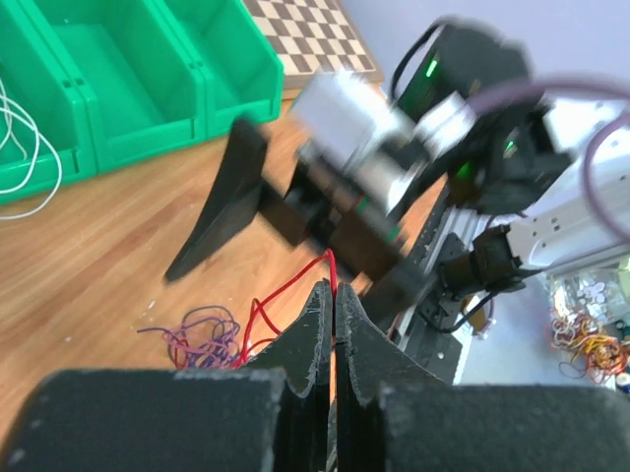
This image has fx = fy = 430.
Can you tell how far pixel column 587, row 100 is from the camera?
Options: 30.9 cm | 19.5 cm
30.9 cm

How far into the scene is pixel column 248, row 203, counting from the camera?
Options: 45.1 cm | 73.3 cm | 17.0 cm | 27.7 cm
27.7 cm

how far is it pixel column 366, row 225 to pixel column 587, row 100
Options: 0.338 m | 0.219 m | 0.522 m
0.219 m

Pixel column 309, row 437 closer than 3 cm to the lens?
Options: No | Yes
No

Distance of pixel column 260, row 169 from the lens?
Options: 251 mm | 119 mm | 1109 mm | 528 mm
251 mm

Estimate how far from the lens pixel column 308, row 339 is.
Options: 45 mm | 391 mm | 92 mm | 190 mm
92 mm

